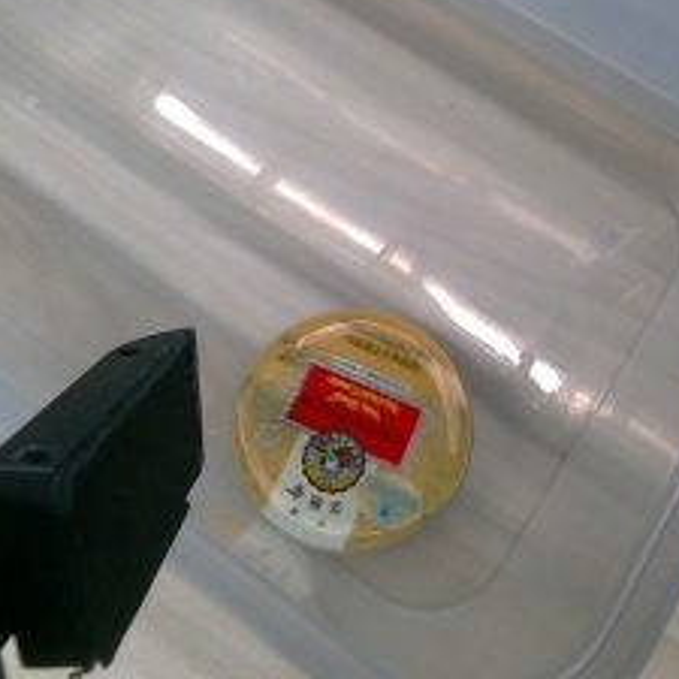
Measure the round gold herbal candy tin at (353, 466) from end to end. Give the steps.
Physical size ≈ 6.9 cm
Edges: (353, 312), (353, 550)
Size in pixels = 550 − 312 = 238 px
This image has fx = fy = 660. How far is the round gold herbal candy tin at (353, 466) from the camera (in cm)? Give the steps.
Depth = focal length × physical size ÷ size in pixels = 660 × 6.9 ÷ 238 = 19.1 cm
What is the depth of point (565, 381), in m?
0.23
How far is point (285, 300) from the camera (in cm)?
23.1
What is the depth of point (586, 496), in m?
0.22
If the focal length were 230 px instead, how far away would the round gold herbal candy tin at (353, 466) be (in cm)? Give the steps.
Depth = focal length × physical size ÷ size in pixels = 230 × 6.9 ÷ 238 = 6.7 cm
